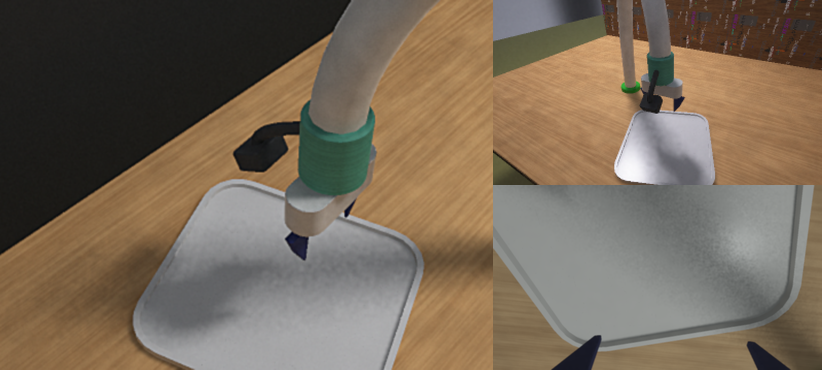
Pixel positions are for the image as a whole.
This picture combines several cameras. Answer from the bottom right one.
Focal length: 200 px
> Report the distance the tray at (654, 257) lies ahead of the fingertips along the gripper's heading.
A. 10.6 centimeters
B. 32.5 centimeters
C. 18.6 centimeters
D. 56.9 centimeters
A. 10.6 centimeters
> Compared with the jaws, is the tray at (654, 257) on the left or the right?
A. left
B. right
A. left
